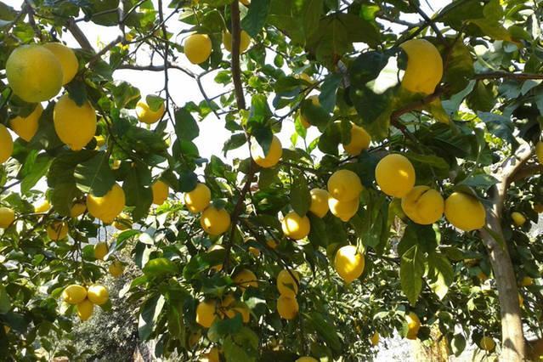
Question: Planning a pinch grasp on the ripe lemon near [34, 73]: how wide is it? Measure in inches.
Answer: 3 inches

